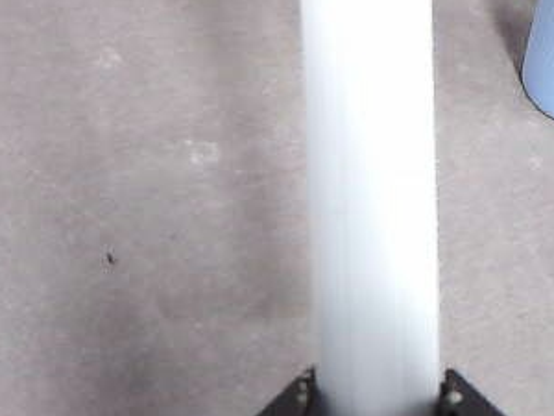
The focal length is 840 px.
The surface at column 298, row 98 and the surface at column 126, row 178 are 9.2 centimeters apart.
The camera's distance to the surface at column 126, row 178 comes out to 39.5 centimeters.
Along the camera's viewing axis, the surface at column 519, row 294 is 37.1 centimeters out.
